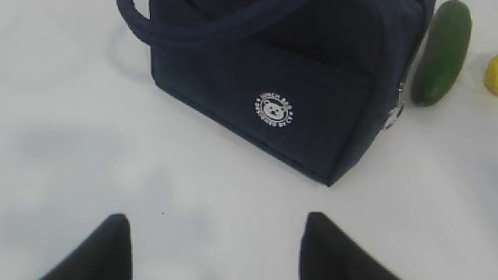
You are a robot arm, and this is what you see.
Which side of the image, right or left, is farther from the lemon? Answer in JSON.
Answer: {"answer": "left"}
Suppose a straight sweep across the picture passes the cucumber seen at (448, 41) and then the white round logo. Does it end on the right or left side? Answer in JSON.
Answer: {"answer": "left"}
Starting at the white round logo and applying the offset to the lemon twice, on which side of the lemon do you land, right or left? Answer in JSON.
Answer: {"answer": "right"}
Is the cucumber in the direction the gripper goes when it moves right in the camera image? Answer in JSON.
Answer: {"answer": "yes"}
